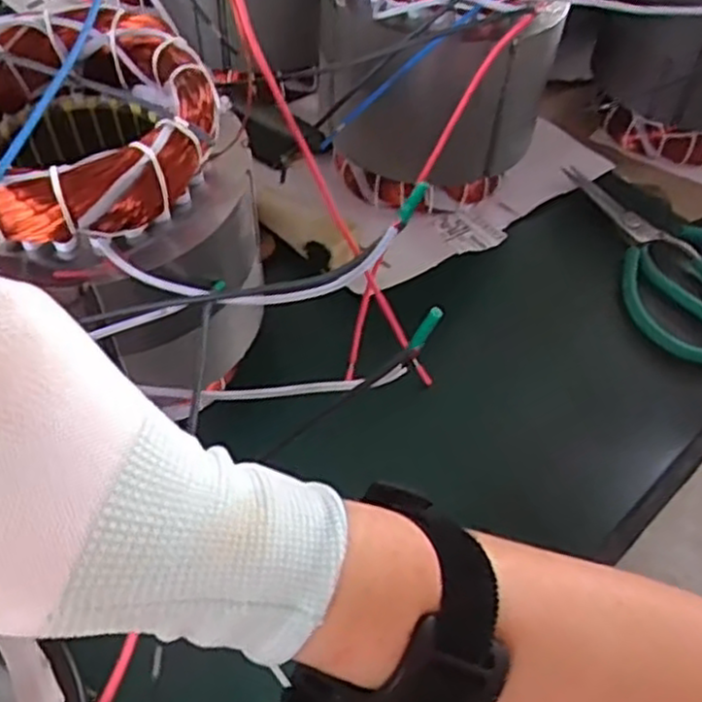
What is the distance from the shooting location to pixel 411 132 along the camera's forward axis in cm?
51.5

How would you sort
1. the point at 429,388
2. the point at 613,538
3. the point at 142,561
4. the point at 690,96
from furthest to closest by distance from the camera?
the point at 690,96 > the point at 429,388 > the point at 613,538 > the point at 142,561

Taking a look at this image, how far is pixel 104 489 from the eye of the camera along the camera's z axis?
0.166 meters

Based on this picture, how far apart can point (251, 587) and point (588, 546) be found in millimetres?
294

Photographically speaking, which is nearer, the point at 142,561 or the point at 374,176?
the point at 142,561

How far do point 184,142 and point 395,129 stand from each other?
23.2 centimetres

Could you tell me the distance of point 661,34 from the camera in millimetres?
551

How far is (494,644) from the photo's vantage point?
21.7cm

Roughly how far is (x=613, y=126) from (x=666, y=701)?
528 mm

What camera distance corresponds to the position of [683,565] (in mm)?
1304

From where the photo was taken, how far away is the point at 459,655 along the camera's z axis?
21.1 cm

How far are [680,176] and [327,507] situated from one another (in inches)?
21.52

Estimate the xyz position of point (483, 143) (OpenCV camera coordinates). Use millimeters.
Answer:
(89, -139, 506)

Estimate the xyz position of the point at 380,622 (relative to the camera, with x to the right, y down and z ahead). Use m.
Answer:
(0.008, 0.074, 0.201)

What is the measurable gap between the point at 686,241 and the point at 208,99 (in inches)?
14.69

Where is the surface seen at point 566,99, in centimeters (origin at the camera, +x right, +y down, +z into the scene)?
(19.8, -22.9, 68.6)

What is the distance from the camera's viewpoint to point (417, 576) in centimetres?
20.9

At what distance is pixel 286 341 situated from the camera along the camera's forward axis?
1.683ft

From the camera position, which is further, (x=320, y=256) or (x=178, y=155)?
(x=320, y=256)

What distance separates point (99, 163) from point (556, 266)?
1.092 ft

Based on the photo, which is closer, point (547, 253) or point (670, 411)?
point (670, 411)

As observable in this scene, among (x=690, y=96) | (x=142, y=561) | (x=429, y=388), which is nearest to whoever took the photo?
(x=142, y=561)

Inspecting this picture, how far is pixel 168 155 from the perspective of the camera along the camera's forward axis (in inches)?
12.50
